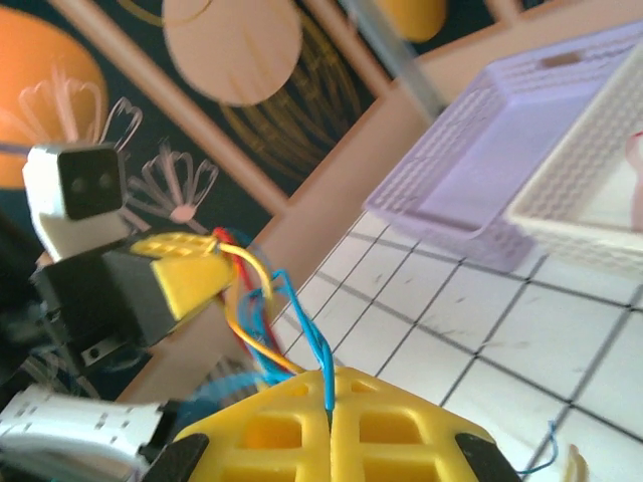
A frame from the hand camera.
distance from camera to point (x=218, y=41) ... 0.71 m
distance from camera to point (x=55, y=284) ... 0.21 m
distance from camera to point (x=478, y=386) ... 0.39 m
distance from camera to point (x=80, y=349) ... 0.22 m
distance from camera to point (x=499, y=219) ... 0.41 m
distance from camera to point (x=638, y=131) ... 0.45 m
